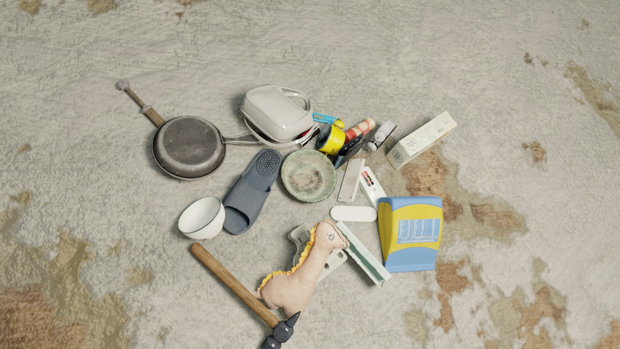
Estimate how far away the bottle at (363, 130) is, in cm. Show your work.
Edges: (344, 141), (375, 123)
True span ≈ 10.6 cm
Span in pixels = sqrt((375 - 344)^2 + (141 - 123)^2) = 36 px
Focal length ≈ 440 px
Distance from the camera = focal length * true span / span in pixels = 440 * 10.6 / 36 = 129.6 cm
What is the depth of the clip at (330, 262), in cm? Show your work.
Edges: (288, 234), (335, 269)
True span ≈ 15.2 cm
Span in pixels = sqrt((335 - 288)^2 + (269 - 234)^2) = 59 px
Distance from the camera = focal length * true span / span in pixels = 440 * 15.2 / 59 = 113.4 cm
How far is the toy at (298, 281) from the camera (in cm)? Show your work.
Edges: (342, 233), (271, 309)
True span ≈ 24.5 cm
Span in pixels = sqrt((342 - 271)^2 + (309 - 233)^2) = 104 px
Distance from the camera = focal length * true span / span in pixels = 440 * 24.5 / 104 = 103.7 cm
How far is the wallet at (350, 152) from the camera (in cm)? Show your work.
Edges: (332, 164), (364, 137)
True span ≈ 11.7 cm
Span in pixels = sqrt((364 - 332)^2 + (164 - 137)^2) = 42 px
Distance from the camera = focal length * true span / span in pixels = 440 * 11.7 / 42 = 122.6 cm
